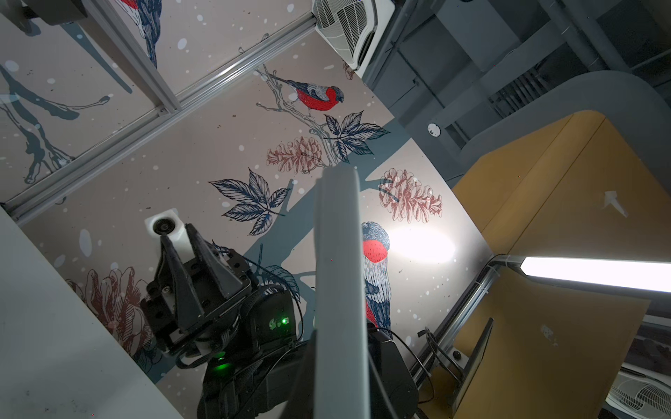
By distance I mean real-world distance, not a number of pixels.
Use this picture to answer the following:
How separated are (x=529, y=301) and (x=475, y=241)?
344 mm

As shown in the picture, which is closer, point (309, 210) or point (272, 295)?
point (272, 295)

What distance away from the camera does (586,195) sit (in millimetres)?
1086

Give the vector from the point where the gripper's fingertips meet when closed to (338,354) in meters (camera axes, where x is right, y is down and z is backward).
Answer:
(0.001, -0.018, 0.041)

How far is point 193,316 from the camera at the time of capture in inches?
8.27

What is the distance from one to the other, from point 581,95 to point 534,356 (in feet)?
4.18

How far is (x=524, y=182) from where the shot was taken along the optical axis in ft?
3.73

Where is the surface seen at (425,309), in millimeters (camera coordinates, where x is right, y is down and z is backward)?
(297, 318, -762)

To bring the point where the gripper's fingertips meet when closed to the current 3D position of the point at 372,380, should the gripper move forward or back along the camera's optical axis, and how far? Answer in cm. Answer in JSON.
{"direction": "back", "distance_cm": 3.7}

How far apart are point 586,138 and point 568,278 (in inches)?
39.44

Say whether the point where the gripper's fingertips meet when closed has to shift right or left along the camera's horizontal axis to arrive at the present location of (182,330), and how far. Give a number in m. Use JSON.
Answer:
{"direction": "left", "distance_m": 0.133}

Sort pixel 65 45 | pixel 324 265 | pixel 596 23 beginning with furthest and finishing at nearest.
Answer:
1. pixel 596 23
2. pixel 65 45
3. pixel 324 265

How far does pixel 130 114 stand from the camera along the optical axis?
61.1cm

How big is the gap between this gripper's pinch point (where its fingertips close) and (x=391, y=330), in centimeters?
72.3

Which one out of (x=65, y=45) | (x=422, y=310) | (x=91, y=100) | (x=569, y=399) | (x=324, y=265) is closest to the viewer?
(x=324, y=265)

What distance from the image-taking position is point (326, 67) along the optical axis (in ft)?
2.63

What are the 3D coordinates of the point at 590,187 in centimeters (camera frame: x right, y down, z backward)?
(120.0, -7.5, -110.1)

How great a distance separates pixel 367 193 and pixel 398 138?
213 mm

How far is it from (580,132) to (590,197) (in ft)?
1.09

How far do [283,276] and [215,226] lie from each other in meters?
0.23

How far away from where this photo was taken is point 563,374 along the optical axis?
89.3cm

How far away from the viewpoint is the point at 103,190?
61.8 cm

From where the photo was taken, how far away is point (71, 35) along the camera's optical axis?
0.42 meters

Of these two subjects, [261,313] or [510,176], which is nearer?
[261,313]

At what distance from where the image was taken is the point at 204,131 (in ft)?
2.27

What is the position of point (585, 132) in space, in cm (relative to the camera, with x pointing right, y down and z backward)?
(126.4, -33.9, -118.4)

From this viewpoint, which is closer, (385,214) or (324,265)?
(324,265)
